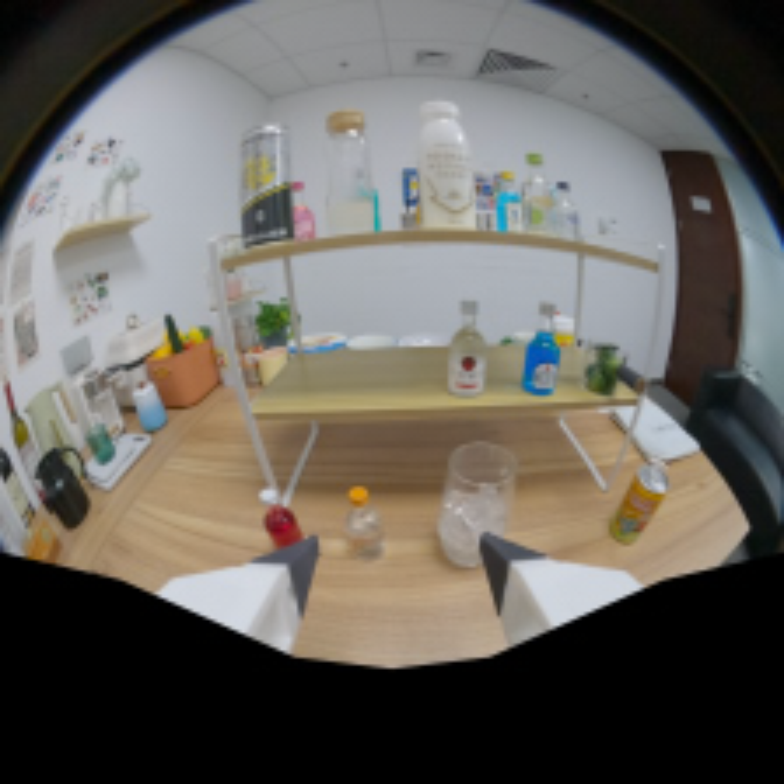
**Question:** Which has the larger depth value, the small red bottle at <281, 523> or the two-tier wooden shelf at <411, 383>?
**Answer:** The two-tier wooden shelf.

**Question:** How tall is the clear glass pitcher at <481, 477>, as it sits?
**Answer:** Approximately 13.4 cm.

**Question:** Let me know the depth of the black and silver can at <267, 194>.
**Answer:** Approximately 22.4 cm.

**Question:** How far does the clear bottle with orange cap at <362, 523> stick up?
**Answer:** Approximately 9.7 cm.

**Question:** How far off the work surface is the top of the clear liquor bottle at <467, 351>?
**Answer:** Approximately 22.4 cm.

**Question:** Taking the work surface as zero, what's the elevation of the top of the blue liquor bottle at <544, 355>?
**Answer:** Approximately 25.3 cm.

